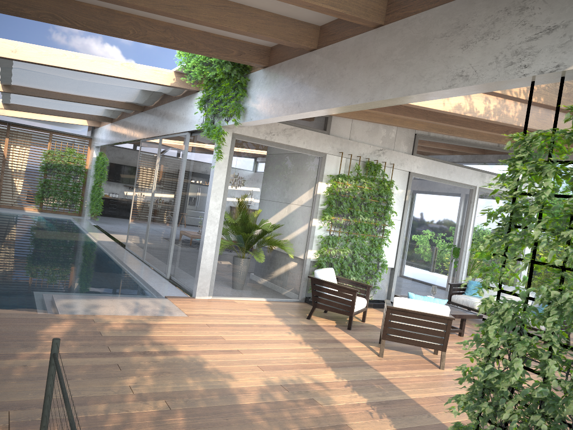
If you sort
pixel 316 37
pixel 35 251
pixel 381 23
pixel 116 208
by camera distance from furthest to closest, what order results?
1. pixel 116 208
2. pixel 35 251
3. pixel 316 37
4. pixel 381 23

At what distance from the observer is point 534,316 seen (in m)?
3.02

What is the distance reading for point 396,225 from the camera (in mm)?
9685

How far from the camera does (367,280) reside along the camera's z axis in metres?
9.12

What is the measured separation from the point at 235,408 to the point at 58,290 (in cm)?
445

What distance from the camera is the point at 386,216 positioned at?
9.14 meters

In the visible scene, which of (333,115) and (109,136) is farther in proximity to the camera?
(109,136)

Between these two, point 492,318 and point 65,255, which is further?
point 65,255

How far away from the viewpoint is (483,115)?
24.0 ft

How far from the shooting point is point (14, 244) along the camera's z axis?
35.5ft

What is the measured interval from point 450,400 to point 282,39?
12.6 feet

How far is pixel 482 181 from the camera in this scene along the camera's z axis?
35.2 ft

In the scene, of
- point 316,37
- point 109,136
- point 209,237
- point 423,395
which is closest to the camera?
point 423,395

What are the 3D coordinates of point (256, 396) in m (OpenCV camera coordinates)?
(-0.26, 1.56, 4.26)

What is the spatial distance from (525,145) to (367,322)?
517 centimetres

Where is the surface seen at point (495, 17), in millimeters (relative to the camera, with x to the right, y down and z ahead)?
(1444, -1363, 3429)

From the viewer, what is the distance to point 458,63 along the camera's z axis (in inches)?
145

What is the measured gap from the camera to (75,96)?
1166 cm

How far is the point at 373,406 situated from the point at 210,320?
110 inches

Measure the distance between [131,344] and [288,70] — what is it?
11.7ft

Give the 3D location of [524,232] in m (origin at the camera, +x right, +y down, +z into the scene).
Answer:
(1.50, 0.11, 3.13)

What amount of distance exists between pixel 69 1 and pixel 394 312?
506cm
